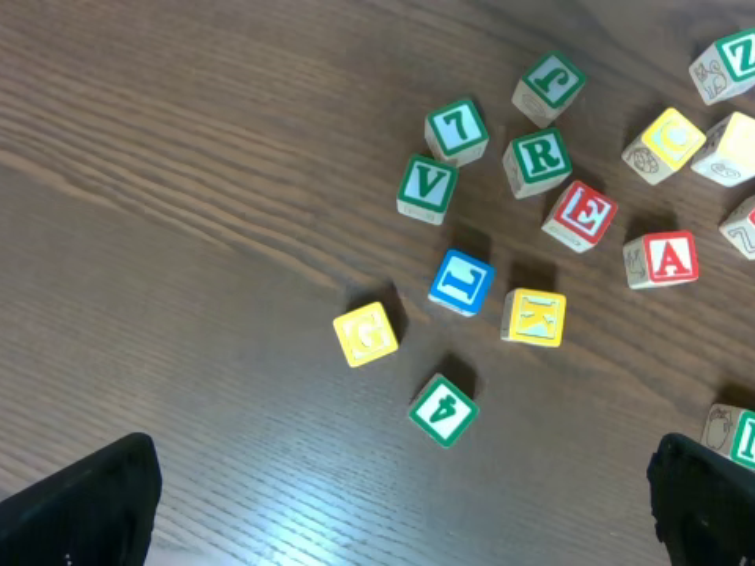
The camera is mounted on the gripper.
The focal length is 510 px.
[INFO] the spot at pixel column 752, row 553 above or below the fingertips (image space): below
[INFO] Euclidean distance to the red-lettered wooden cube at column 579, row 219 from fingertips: 242 millimeters
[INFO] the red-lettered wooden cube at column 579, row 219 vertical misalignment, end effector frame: down by 26 millimeters
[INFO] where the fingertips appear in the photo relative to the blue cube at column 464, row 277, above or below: below
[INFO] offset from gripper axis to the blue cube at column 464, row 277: right by 38 millimeters / down by 56 millimeters
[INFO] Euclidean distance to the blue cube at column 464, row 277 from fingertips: 209 millimeters
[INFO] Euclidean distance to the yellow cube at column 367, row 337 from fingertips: 200 millimeters
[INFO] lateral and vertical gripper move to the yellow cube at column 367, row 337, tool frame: left by 18 millimeters / down by 85 millimeters
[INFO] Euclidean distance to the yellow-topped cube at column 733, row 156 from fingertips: 309 millimeters
